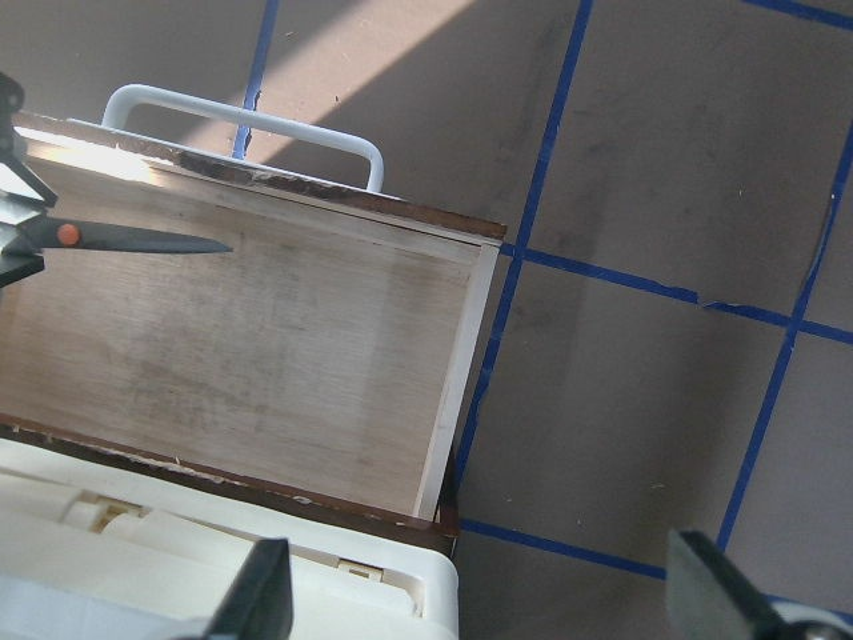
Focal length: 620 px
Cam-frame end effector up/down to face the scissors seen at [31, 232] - Up.
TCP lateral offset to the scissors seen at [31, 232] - 20 cm left.
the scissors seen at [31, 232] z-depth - 30 cm.
